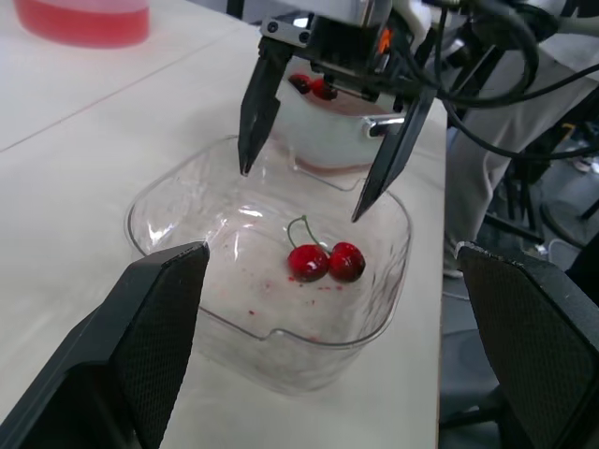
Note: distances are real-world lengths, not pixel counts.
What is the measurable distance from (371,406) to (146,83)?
16.58 inches

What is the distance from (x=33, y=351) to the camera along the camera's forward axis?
0.202 meters

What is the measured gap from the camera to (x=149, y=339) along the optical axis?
65 mm

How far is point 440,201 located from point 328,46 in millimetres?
276

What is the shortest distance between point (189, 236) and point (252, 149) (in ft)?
0.271

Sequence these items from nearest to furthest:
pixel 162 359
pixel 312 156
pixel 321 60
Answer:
pixel 162 359 → pixel 321 60 → pixel 312 156

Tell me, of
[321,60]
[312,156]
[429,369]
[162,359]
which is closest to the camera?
[162,359]

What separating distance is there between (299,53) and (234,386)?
0.195m

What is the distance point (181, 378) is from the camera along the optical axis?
78 millimetres

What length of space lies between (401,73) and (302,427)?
20.7 cm

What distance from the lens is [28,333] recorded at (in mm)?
208

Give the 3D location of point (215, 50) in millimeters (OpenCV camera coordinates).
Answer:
(-128, -264, 557)

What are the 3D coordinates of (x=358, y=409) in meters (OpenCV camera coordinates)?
(0.036, 0.115, 0.227)

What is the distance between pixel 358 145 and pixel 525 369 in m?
0.317

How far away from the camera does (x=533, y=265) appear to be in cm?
7.6

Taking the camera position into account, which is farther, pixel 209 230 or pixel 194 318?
pixel 209 230

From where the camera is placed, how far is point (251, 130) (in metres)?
0.249

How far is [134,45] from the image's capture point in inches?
19.86

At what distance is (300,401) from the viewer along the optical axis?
22.0cm

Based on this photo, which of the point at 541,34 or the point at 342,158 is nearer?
the point at 541,34

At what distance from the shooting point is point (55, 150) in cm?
32.0

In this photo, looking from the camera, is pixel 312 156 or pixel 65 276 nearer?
pixel 65 276

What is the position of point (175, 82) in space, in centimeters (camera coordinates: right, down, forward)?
(-15.6, -17.8, 45.9)
